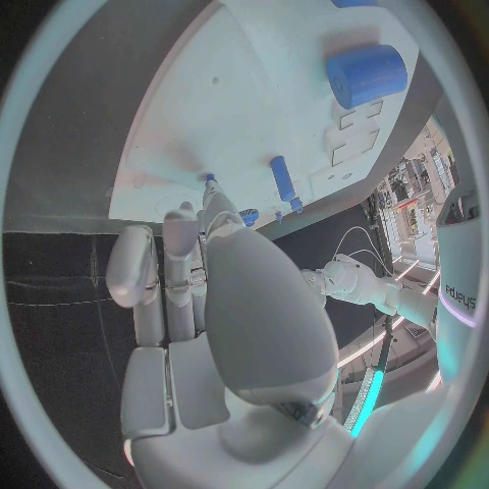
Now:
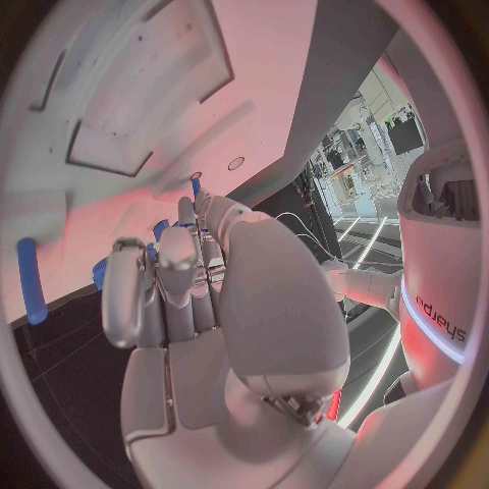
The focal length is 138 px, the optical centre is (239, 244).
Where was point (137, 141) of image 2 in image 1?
[342, 155]
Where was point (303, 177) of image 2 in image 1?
[370, 201]
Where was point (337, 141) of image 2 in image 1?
[403, 170]
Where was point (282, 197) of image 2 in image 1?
[351, 215]
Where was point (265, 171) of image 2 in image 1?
[351, 186]
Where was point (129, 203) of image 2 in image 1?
[301, 176]
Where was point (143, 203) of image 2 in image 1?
[304, 180]
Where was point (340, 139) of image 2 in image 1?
[406, 168]
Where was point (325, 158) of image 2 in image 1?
[390, 187]
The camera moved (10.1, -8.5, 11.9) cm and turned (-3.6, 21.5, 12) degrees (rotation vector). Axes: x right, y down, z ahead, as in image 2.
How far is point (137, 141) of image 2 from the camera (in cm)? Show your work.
Match in image 1: (342, 155)
Lens distortion: too large to triangulate
Depth ≈ 4.6 cm
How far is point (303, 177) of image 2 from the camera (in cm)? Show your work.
Match in image 1: (370, 201)
Lens distortion: too large to triangulate
Depth ≈ 65.6 cm
